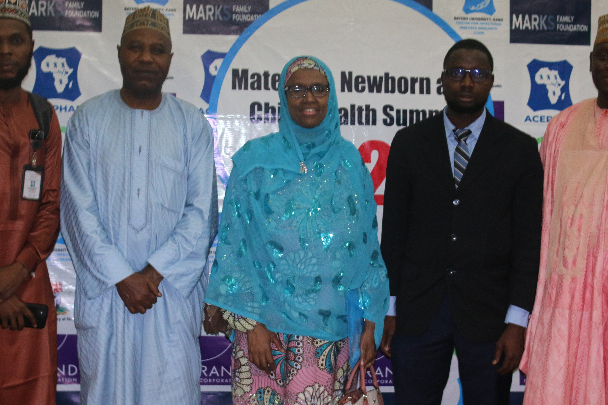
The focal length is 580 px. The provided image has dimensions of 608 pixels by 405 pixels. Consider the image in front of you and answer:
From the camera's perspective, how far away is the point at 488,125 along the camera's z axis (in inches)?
95.6

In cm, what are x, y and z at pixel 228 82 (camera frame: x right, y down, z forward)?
(-42, -67, 325)

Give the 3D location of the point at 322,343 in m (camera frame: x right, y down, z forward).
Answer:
(0.07, 0.54, 2.22)

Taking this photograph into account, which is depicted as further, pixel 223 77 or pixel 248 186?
pixel 223 77

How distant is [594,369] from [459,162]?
0.98m

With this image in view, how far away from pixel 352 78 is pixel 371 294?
4.77 ft

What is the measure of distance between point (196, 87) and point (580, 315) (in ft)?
7.30

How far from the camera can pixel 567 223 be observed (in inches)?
94.2

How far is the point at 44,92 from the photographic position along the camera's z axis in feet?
10.6

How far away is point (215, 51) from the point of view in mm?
3246

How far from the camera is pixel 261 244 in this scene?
225cm

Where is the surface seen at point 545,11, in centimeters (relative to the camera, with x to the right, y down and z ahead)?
(137, -109, 333)

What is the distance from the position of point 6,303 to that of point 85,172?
24.2 inches

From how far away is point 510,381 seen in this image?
2.38 meters

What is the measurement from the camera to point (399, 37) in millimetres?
3300

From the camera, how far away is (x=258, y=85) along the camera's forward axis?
128 inches

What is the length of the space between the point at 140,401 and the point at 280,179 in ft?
3.49

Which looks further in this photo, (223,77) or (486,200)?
(223,77)

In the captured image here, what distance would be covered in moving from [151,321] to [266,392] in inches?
22.0

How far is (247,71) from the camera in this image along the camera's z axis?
128 inches

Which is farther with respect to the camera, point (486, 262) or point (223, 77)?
point (223, 77)
